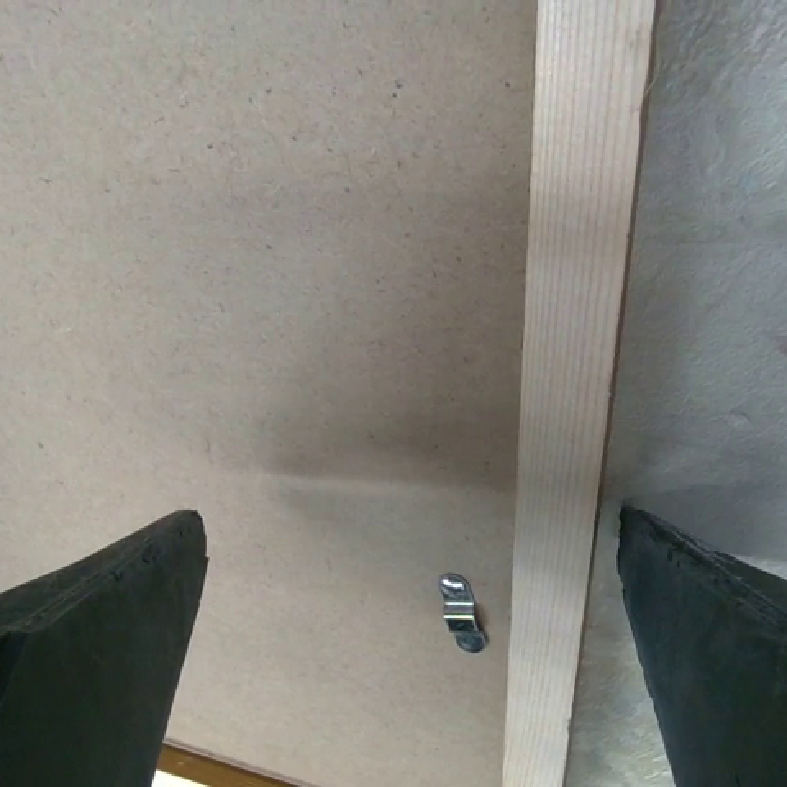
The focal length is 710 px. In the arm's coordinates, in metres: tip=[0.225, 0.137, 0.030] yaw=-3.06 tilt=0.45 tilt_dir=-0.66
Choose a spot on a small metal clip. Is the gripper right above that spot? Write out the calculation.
Small metal clip: at (459, 607)
Where the gripper would land: (429, 493)
Error right in the image ≈ 0.008 m
Error up in the image ≈ -0.033 m
Image right, in the arm's axes = (cos(yaw), sin(yaw)) = (cos(-3.06), sin(-3.06)) = (-0.997, -0.082)
Image up, in the arm's axes = (-sin(yaw), cos(yaw)) = (0.082, -0.997)
Move = error right × image right + error up × image up = 0.008 × (-0.997, -0.082) + (-0.033) × (0.082, -0.997) = (-0.011, 0.032) m
Goal = tip + move = (0.225, 0.137) + (-0.011, 0.032) = (0.214, 0.169) m
Distance to move = √((-0.011)² + 0.032²) = 0.034 m
Lined up (within 0.02 m)? 0.034 ≥ 0.02, so no
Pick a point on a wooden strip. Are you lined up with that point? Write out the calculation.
Wooden strip: at (591, 31)
Where the gripper would land: (429, 493)
Error right in the image ≈ 0.026 m
Error up in the image ≈ 0.092 m
Image right, in the arm's axes = (cos(yaw), sin(yaw)) = (cos(-3.06), sin(-3.06)) = (-0.997, -0.082)
Image up, in the arm's axes = (-sin(yaw), cos(yaw)) = (0.082, -0.997)
Move = error right × image right + error up × image up = 0.026 × (-0.997, -0.082) + 0.092 × (0.082, -0.997) = (-0.018, -0.094) m
Goal = tip + move = (0.225, 0.137) + (-0.018, -0.094) = (0.207, 0.043) m
Distance to move = √((-0.018)² + (-0.094)²) = 0.096 m
Lined up (within 0.02 m)? 0.096 ≥ 0.02, so no
